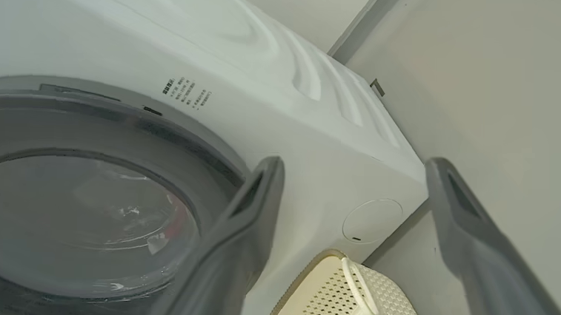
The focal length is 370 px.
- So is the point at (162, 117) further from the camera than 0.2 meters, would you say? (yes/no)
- yes
